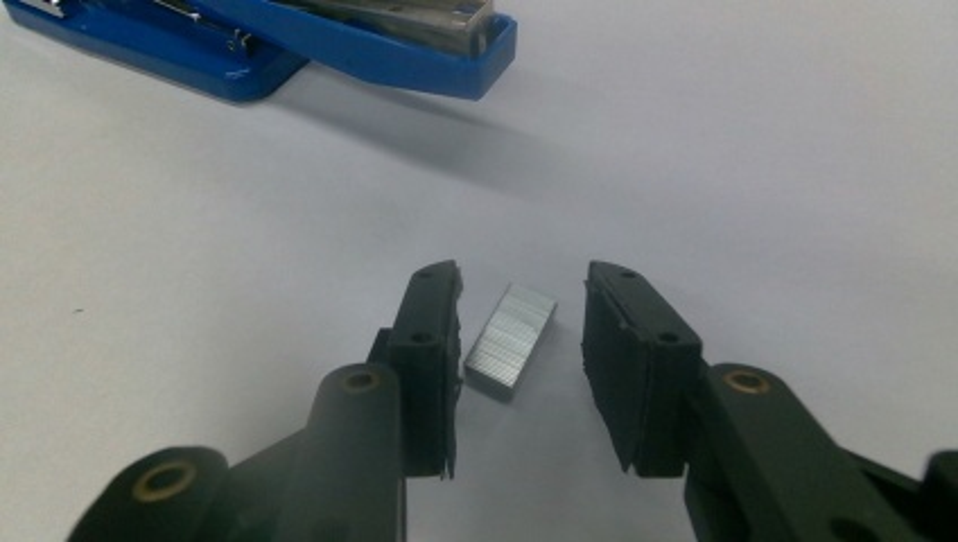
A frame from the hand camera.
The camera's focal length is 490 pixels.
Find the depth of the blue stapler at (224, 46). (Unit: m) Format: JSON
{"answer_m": 0.165}
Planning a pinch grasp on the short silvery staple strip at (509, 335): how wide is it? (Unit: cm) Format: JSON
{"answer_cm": 1.2}
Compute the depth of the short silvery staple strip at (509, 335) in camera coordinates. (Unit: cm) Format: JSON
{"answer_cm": 11.6}
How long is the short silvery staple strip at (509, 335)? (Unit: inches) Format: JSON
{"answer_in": 1.0}
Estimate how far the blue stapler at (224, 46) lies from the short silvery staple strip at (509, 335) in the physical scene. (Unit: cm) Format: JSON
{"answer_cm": 13.9}
